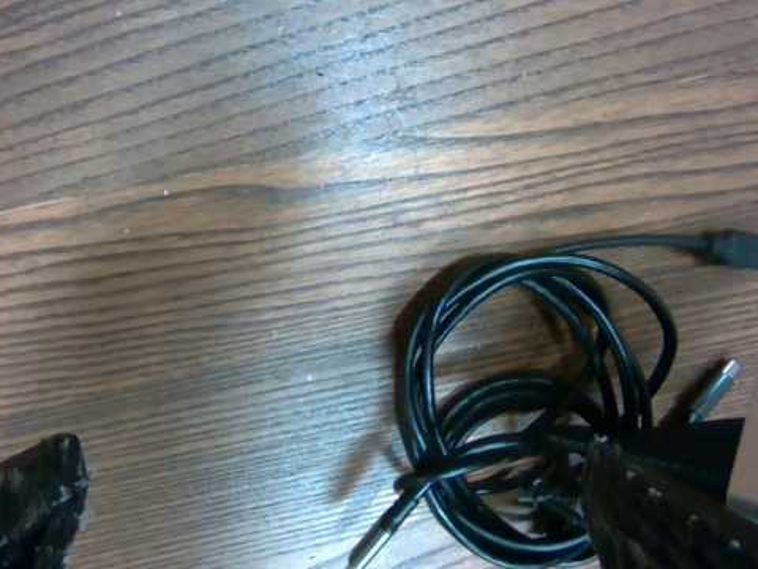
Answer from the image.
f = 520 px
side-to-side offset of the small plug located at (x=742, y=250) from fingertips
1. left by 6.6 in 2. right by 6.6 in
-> 2
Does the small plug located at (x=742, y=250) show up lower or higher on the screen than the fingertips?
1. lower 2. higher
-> 2
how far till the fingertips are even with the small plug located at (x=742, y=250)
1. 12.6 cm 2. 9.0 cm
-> 1
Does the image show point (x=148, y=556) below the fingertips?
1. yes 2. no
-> 1
